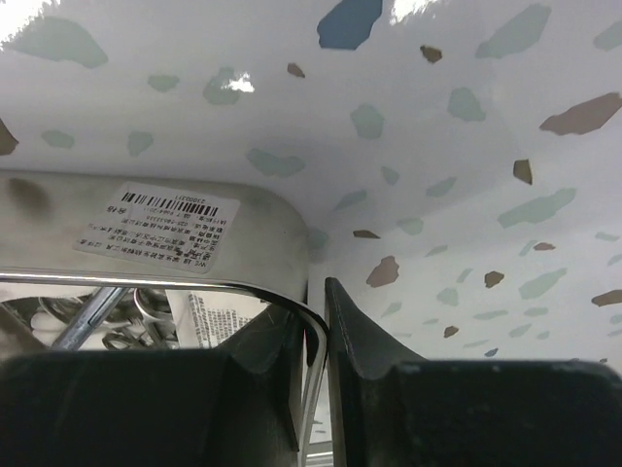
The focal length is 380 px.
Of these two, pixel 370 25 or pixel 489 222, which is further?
pixel 489 222

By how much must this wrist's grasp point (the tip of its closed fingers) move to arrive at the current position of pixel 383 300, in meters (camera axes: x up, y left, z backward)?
(-0.011, -0.032, -0.031)

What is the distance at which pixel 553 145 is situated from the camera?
0.115m

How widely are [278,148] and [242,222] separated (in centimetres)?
2.6

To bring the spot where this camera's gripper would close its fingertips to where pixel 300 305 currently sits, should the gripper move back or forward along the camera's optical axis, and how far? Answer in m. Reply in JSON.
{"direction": "back", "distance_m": 0.041}

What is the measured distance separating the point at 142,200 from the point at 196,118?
0.033m

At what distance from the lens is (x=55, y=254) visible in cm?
10.8

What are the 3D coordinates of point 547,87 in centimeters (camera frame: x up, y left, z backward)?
(4.1, -6.2, -10.2)

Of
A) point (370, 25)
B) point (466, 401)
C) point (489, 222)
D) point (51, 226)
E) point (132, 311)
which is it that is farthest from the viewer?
point (132, 311)

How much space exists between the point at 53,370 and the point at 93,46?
92 mm

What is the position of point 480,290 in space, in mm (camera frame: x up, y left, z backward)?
(-23, -74, -175)

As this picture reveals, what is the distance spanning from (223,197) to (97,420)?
0.327 ft

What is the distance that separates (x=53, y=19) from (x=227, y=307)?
0.371 feet

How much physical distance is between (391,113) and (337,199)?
0.118ft

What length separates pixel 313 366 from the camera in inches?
5.32

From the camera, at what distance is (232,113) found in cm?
10.8

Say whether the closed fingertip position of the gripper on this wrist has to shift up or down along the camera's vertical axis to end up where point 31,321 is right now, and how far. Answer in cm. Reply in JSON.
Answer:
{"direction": "down", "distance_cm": 2.0}

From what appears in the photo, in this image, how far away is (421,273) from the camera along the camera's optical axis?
0.541 feet

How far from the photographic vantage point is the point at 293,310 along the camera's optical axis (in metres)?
0.106

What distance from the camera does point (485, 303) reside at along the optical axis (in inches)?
7.19

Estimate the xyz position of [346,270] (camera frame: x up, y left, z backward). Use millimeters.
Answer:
(-13, -12, -162)

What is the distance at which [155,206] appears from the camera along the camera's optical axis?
0.120 metres

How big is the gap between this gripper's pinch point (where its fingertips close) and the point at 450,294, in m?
0.069

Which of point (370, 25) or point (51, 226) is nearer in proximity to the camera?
point (370, 25)

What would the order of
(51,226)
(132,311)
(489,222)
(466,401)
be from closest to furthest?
(466,401), (51,226), (489,222), (132,311)

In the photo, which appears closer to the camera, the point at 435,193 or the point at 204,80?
the point at 204,80

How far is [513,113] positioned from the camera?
10.8 cm
